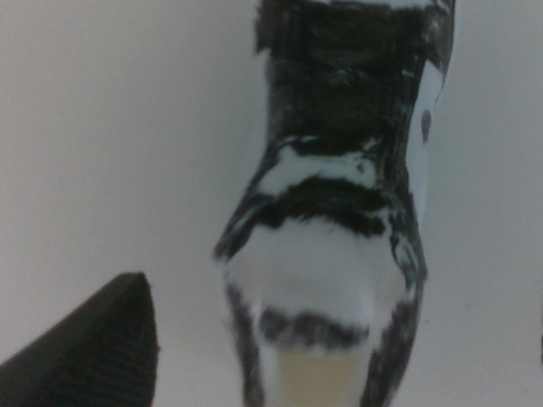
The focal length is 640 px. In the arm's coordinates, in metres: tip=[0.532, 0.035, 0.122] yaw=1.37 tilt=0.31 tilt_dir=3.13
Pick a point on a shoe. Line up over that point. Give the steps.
Shoe: at (340, 167)
Spot straight below the gripper: (356, 285)
Gap right in the image ≈ -0.004 m
Gap up in the image ≈ 0.026 m
Image right, in the arm's axes = (cos(yaw), sin(yaw)) = (cos(1.37), sin(1.37)) = (0.199, 0.980)
Image up, in the arm's axes = (-sin(yaw), cos(yaw)) = (-0.980, 0.199)
Move = gap right × image right + gap up × image up = -0.004 × (0.199, 0.980) + 0.026 × (-0.980, 0.199) = (-0.026, 0.001) m
Target = tip + move = (0.532, 0.035) + (-0.026, 0.001) = (0.506, 0.036) m
Length of the move = √((-0.026)² + 0.001²) = 0.026 m
Lined up before moving (within 0.02 m)? 0.026 ≥ 0.02, so no
